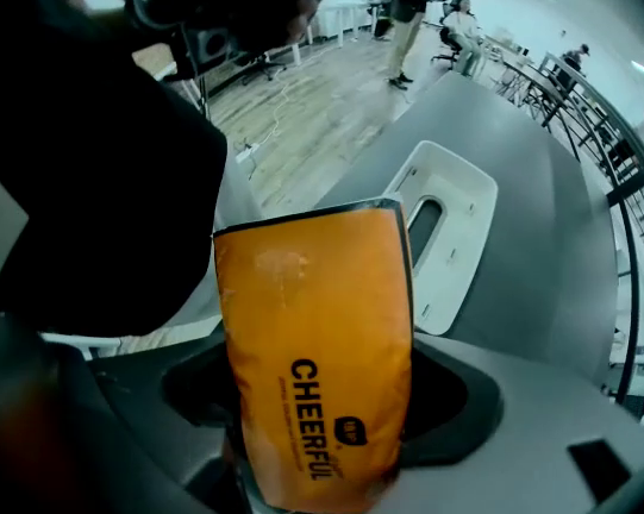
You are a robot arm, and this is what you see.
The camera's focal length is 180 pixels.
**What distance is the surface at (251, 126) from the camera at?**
Around 163.6cm.

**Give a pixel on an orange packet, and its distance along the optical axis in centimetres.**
(313, 353), 7.7cm

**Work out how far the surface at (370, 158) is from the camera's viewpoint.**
Its depth is about 28.7cm.

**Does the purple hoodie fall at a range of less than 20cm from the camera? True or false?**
The camera can't see the purple hoodie from here.

